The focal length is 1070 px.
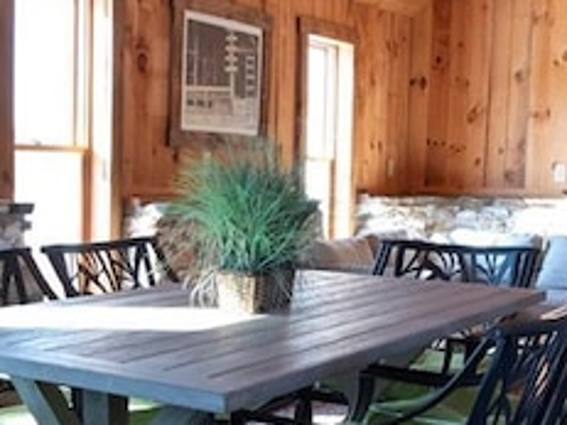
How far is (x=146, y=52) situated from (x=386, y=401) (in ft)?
7.31

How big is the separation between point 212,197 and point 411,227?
4.58m

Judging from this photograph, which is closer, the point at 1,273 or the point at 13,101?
the point at 1,273

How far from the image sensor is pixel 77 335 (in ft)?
7.74

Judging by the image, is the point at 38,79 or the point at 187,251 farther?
the point at 38,79

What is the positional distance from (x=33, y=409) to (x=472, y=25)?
5.80 meters

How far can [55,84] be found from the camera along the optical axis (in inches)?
181

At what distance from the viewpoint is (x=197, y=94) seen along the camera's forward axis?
210 inches

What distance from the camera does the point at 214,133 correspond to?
547 cm

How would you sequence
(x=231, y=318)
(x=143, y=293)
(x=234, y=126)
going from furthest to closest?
(x=234, y=126)
(x=143, y=293)
(x=231, y=318)

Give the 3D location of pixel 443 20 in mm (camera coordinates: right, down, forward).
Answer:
(1085, -1303, 7565)

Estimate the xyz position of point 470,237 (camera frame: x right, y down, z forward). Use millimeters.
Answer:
(1149, 160, 6719)

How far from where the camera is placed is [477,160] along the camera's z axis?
24.6 feet

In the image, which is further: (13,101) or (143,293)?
(13,101)

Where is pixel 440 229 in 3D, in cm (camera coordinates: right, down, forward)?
(103, 12, 717)

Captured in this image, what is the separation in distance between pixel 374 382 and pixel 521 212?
414 cm

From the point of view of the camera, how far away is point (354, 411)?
10.3 ft

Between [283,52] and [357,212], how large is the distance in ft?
4.61

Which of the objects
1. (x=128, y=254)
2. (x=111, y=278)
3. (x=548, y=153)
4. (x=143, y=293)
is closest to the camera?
(x=143, y=293)

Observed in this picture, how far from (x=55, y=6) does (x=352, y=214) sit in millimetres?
2935

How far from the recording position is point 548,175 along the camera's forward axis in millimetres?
7290

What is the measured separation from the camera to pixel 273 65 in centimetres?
595

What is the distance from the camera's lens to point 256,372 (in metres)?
2.03
